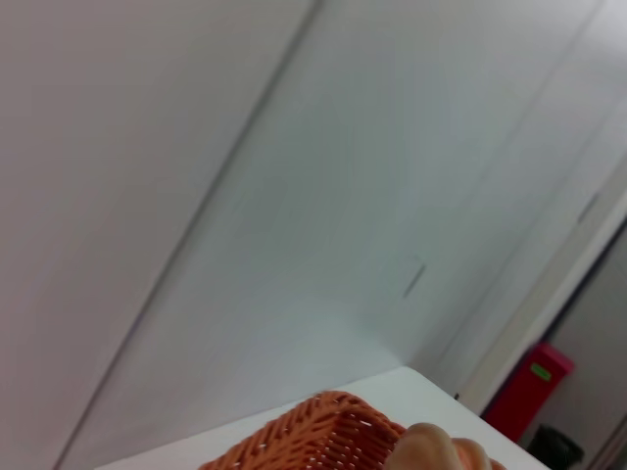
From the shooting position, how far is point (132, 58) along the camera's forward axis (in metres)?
0.233

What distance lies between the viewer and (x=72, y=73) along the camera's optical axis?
217 millimetres

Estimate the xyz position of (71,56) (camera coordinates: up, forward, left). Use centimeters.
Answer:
(6.4, 21.3, 8.3)

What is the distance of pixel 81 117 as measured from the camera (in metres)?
0.228

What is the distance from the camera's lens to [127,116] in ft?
0.798

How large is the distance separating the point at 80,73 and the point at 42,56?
16mm

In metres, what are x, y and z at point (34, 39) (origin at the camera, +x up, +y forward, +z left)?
(0.066, 0.201, 0.091)

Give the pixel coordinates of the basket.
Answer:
(313,435)

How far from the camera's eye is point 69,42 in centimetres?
21.0

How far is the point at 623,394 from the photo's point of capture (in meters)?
1.621

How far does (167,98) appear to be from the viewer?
0.254 meters

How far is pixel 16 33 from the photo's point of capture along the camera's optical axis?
19.6 centimetres

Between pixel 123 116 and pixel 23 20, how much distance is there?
55mm

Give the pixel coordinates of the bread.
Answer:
(436, 453)
